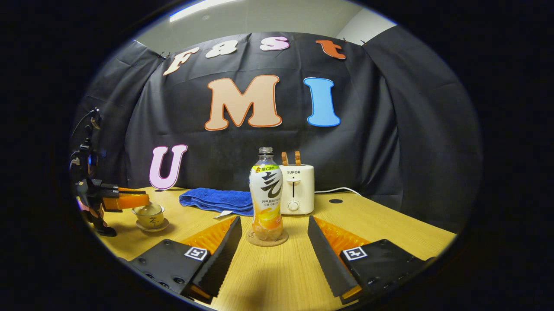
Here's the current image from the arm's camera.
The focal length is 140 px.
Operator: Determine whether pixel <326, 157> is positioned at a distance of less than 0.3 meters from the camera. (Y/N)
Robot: N
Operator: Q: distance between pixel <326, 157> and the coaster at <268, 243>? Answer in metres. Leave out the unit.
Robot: 0.485
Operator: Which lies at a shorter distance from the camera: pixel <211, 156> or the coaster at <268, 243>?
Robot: coaster at <268, 243>
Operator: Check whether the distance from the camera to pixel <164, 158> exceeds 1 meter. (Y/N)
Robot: N
